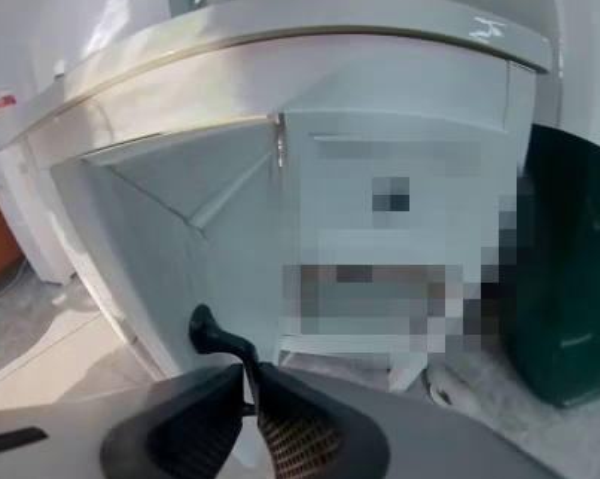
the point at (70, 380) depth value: 445 mm.
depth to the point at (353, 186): 295 mm.
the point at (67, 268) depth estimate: 886 mm.
